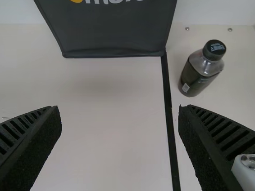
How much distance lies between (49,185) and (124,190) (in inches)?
6.39

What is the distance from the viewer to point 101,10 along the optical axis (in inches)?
14.52

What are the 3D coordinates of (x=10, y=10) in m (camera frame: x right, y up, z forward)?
(-0.348, 0.253, 0.536)

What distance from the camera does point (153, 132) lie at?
0.427 meters

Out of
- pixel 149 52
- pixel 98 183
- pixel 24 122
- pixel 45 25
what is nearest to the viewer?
pixel 24 122

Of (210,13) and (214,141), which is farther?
(210,13)

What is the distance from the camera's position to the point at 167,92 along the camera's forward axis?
1.554 ft

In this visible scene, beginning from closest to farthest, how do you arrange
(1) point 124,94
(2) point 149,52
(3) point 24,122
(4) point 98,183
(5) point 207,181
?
(5) point 207,181 < (3) point 24,122 < (4) point 98,183 < (1) point 124,94 < (2) point 149,52

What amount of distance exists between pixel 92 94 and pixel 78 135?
0.367 feet

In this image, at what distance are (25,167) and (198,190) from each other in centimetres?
39.7

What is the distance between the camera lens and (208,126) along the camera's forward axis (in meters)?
0.088

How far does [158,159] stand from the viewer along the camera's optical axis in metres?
0.400

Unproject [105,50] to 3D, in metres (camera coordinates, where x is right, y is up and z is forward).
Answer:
(-0.061, 0.126, 0.498)

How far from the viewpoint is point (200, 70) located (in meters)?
0.364

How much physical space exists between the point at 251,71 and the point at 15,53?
69.9 centimetres

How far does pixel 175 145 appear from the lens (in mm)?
414

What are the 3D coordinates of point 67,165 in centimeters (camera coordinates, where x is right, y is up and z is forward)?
(-13.5, -15.9, 39.5)

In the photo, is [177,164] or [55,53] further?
[55,53]

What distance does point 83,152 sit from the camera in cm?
40.8

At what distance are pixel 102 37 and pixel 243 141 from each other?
1.391 ft

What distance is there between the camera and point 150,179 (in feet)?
1.251

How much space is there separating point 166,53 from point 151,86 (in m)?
0.121

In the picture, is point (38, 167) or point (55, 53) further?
point (55, 53)
